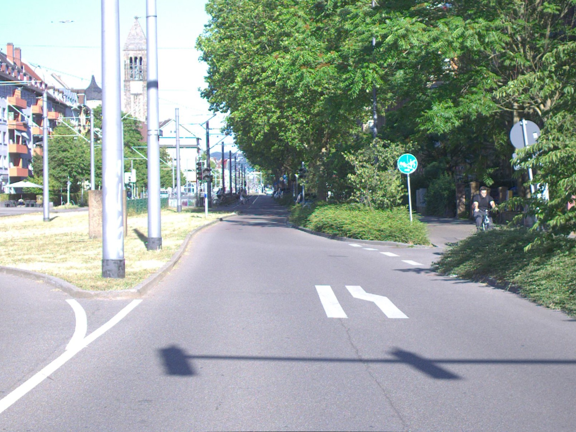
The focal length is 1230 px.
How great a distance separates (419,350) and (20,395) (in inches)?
176

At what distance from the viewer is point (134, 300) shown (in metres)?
17.3

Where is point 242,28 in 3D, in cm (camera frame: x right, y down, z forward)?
(-266, -1091, 7243)

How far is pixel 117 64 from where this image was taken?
2009 cm

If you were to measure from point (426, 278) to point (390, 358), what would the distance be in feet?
34.7

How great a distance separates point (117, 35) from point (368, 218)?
19432mm

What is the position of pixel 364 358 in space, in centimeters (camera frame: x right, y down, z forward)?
(74, 136, 1184)

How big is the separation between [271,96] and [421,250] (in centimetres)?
4079

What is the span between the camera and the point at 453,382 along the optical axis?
10.4 m

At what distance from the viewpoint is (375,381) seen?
10594 mm

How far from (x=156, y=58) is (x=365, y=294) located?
1320 centimetres

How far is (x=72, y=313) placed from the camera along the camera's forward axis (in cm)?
1551

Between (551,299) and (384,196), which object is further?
(384,196)

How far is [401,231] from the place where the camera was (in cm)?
3626

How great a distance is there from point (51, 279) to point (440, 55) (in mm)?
20951

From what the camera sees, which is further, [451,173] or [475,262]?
[451,173]

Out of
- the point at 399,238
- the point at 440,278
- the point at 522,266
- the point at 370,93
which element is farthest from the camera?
the point at 370,93

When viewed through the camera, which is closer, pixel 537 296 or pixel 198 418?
pixel 198 418

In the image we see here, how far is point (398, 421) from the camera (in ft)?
28.6

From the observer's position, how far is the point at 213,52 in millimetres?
75749

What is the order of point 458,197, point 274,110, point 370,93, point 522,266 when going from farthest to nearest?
point 274,110 → point 458,197 → point 370,93 → point 522,266

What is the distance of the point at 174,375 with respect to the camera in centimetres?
1062

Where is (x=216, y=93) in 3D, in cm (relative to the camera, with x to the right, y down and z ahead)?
(-442, -756, 7630)
